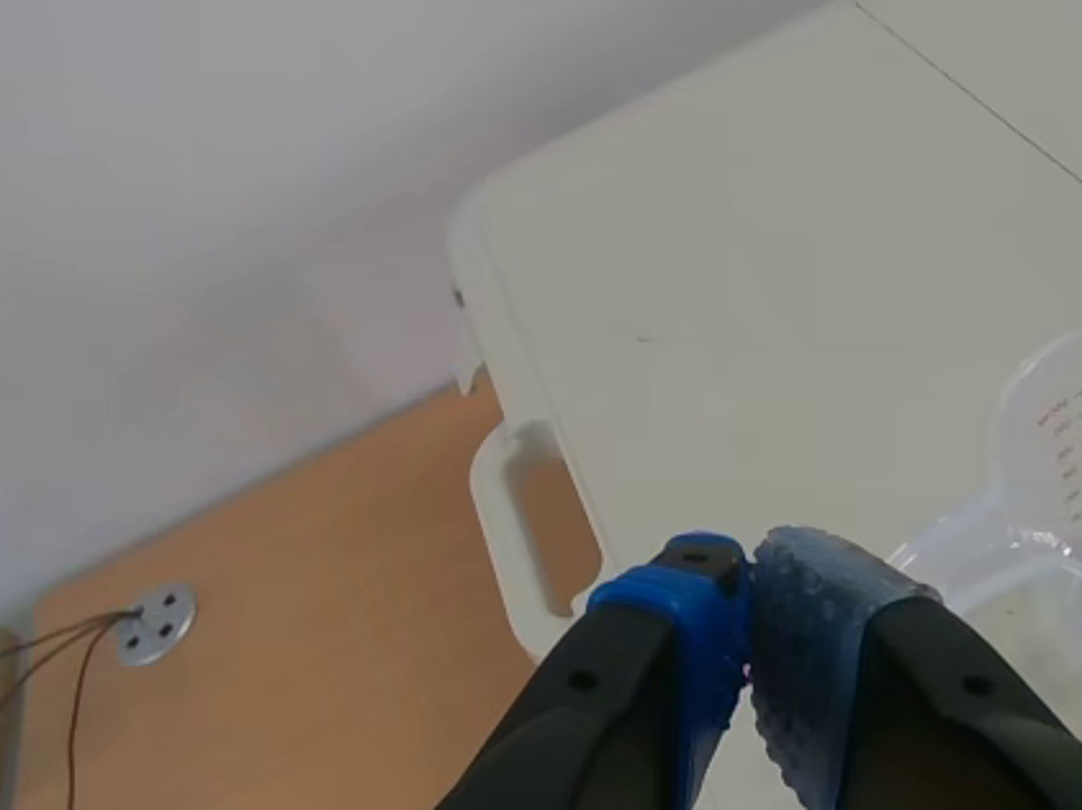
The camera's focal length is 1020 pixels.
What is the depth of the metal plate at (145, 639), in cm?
73.7
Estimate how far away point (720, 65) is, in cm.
57.8
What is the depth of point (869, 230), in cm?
45.9
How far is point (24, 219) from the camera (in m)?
0.647
